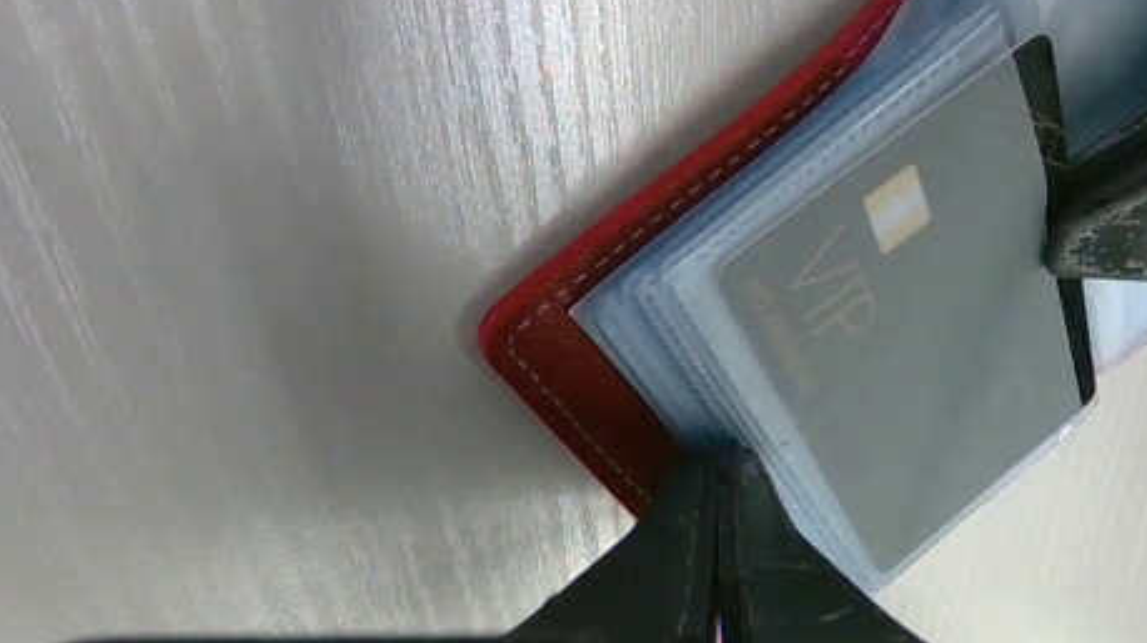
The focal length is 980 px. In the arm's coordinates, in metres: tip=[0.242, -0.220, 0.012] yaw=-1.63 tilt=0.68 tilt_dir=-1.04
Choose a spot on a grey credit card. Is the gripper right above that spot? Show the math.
Grey credit card: at (895, 306)
Going straight down, the gripper lands at: (701, 457)
Offset right in the image ≈ 0.025 m
Offset up in the image ≈ 0.025 m
Image right, in the arm's axes = (cos(yaw), sin(yaw)) = (cos(-1.63), sin(-1.63)) = (-0.059, -0.998)
Image up, in the arm's axes = (-sin(yaw), cos(yaw)) = (0.998, -0.059)
Move = offset right × image right + offset up × image up = 0.025 × (-0.059, -0.998) + 0.025 × (0.998, -0.059) = (0.023, -0.026) m
Target = tip + move = (0.242, -0.220) + (0.023, -0.026) = (0.265, -0.246) m
Length of the move = √(0.023² + (-0.026)²) = 0.035 m
Lined up (within 0.02 m)? 0.035 ≥ 0.02, so no
